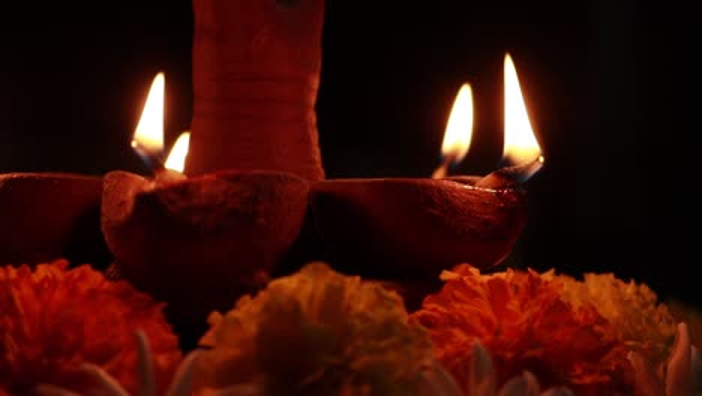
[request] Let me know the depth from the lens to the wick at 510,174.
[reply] About 365 millimetres
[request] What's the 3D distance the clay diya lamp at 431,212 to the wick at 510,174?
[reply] About 34 millimetres
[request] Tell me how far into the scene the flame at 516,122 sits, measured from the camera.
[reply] About 394 millimetres
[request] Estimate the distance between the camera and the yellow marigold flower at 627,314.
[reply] About 374 millimetres
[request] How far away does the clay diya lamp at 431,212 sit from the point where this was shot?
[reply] About 342 millimetres
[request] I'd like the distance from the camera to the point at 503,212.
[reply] About 354 millimetres
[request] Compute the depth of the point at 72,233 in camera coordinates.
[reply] About 355 millimetres
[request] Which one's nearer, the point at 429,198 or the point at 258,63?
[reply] The point at 429,198
